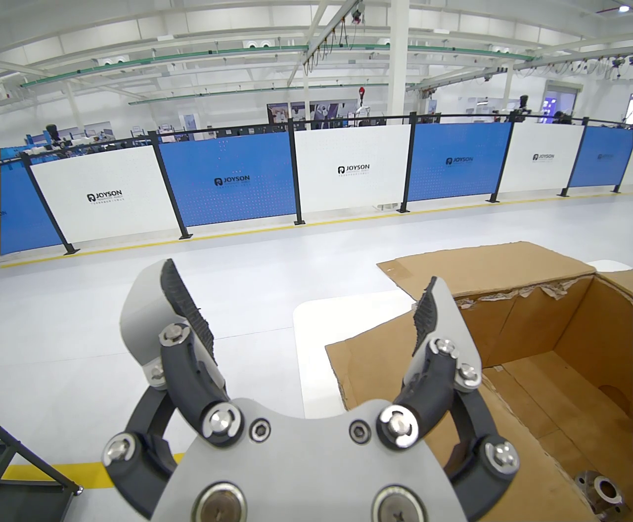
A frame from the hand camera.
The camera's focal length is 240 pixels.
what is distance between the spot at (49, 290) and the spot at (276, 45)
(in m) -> 8.962 metres
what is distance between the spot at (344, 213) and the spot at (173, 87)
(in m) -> 8.566 metres
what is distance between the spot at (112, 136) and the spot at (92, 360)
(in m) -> 10.020 metres
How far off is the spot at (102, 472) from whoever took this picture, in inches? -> 32.3 inches
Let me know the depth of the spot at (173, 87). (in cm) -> 758.9 centimetres
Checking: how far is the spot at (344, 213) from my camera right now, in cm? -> 314.1 centimetres
